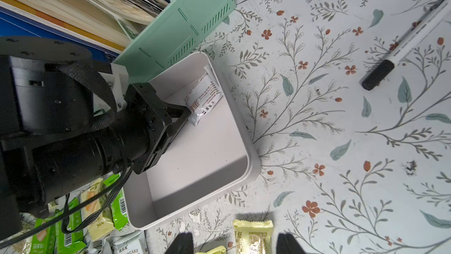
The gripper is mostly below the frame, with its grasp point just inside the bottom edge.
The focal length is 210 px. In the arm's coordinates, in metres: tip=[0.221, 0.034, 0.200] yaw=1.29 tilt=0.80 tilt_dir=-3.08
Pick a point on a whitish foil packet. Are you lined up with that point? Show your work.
Whitish foil packet: at (204, 94)
Going straight down, the gripper lands at: (286, 208)
Offset right in the picture: about -0.115 m
Offset up in the picture: about 0.158 m
Picture right, in the arm's axes = (cos(yaw), sin(yaw)) = (cos(1.29), sin(1.29)) = (0.277, 0.961)
Picture up, in the arm's axes = (-sin(yaw), cos(yaw)) = (-0.961, 0.277)
Move = offset right * picture right + offset up * picture up = -0.115 * (0.277, 0.961) + 0.158 * (-0.961, 0.277) = (-0.184, -0.067) m
Goal = tip + move = (0.221, 0.034) + (-0.184, -0.067) = (0.037, -0.033) m
Length of the move = sqrt((-0.184)^2 + (-0.067)^2) = 0.196 m
Lined up (within 0.02 m)? 0.196 >= 0.02, so no
